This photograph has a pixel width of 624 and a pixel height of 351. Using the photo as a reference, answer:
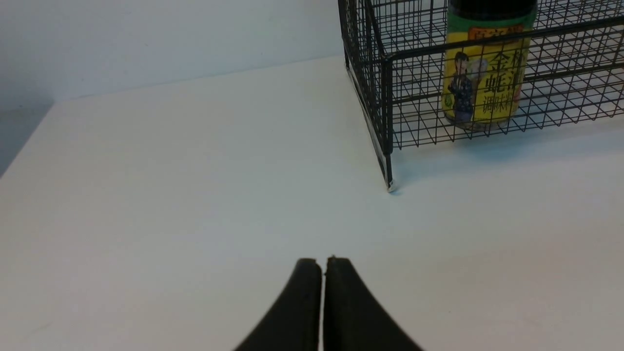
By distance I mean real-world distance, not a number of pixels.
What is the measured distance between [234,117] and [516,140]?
0.292 metres

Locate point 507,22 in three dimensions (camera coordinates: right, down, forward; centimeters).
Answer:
(13.3, -10.9, 30.4)

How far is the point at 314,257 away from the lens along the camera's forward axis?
32.2 cm

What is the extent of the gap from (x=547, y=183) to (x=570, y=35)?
0.901 feet

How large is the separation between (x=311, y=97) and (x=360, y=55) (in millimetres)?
126

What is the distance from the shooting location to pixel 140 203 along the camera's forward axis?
0.398 meters

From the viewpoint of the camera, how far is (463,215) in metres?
0.336

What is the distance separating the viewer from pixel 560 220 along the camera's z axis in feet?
1.051

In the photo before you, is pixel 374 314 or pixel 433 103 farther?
pixel 433 103

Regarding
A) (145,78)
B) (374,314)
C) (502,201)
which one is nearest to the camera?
(374,314)

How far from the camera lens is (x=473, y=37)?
0.317m

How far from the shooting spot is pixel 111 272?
336mm

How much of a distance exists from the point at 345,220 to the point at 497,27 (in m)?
0.176

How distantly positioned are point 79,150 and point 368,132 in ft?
1.037

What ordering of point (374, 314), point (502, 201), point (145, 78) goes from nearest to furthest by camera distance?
point (374, 314), point (502, 201), point (145, 78)

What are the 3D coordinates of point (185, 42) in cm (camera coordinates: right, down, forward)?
(-16.1, -17.3, 55.3)

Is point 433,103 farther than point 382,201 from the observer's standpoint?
Yes

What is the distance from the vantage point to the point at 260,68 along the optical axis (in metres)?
0.589

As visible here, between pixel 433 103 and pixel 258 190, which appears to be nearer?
pixel 258 190

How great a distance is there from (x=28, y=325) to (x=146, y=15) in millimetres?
369

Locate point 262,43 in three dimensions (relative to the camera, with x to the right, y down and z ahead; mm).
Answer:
(-66, -176, 566)

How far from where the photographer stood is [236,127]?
0.481m

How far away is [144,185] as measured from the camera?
0.419 metres
